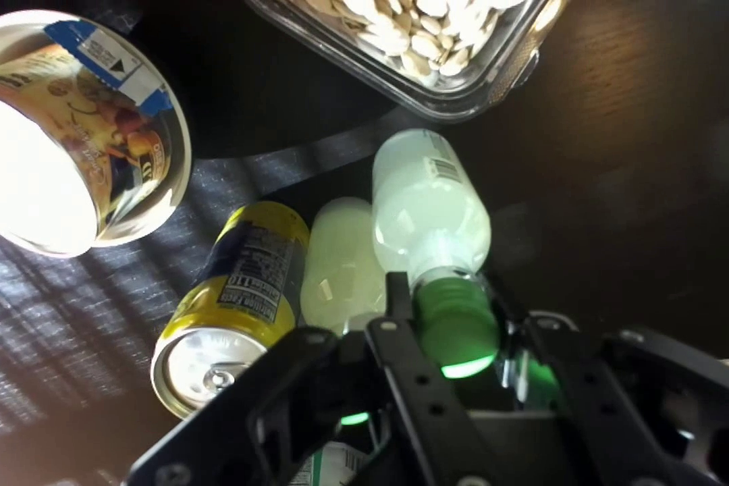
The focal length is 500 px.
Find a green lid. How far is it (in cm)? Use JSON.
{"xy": [458, 331], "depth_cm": 14.3}
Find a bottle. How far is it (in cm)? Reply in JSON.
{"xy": [431, 220], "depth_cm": 18.7}
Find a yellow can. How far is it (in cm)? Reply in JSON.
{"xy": [236, 314], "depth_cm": 20.2}
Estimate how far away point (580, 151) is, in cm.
31.4
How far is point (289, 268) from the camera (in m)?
0.257
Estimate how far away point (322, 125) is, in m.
0.307
